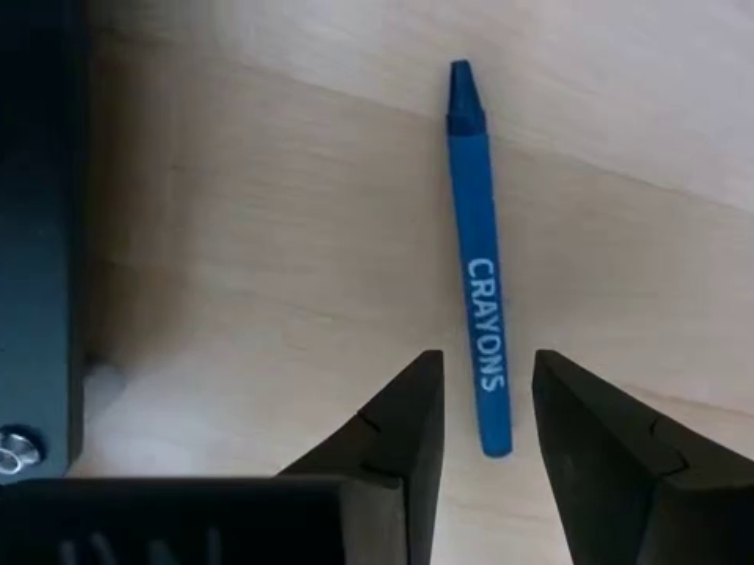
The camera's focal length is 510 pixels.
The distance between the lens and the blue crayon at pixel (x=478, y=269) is 0.104 meters.
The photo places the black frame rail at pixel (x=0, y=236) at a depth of 0.083 meters.
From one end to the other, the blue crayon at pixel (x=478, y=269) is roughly 0.088 meters.
